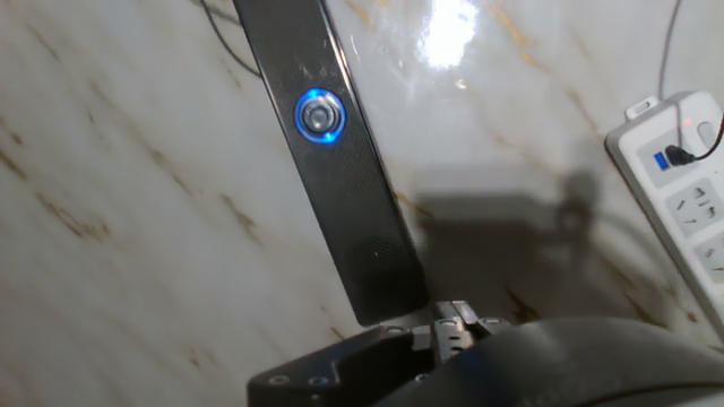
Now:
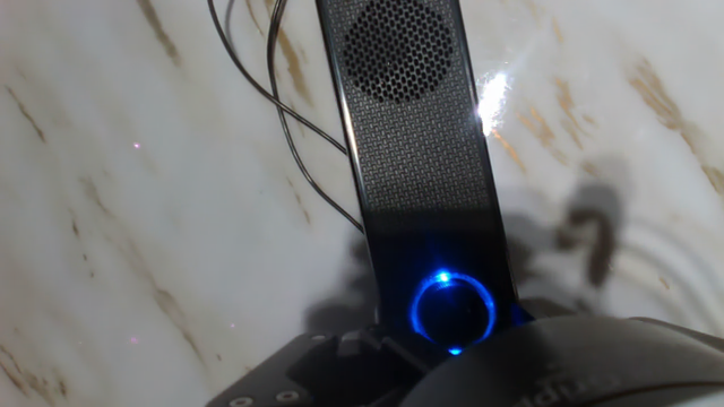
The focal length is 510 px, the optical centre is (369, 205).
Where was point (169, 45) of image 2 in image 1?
out of view
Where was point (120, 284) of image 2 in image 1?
[129, 153]
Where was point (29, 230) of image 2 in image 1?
[64, 127]
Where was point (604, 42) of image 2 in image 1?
out of view
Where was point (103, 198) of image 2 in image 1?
[107, 97]
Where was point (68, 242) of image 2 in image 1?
[90, 131]
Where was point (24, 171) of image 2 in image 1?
[53, 88]
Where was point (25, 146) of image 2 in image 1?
[50, 71]
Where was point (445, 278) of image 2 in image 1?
[312, 97]
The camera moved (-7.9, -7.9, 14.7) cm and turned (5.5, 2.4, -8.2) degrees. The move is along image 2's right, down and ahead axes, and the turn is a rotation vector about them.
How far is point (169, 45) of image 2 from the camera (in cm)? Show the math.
Match in image 1: out of view, so can't triangulate
Depth by eye: about 28.4 cm
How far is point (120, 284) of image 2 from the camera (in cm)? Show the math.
Match in image 1: (129, 153)
Lens distortion: small
Without the rotation = (129, 153) rotated by (-5.5, -2.4, 8.2) degrees = (111, 166)
Disparity in y = 166 - 284 = -118 px
Pixels from centre = 166 - 205 = -39 px
Depth = (focal length * move down - pixels from centre * move ahead) / disparity = (510 * (-7.9) - (-39) * 14.7) / (-118) = (-4029 - (-573.3)) / (-118) = -3455.7 / (-118) = 29.3 cm
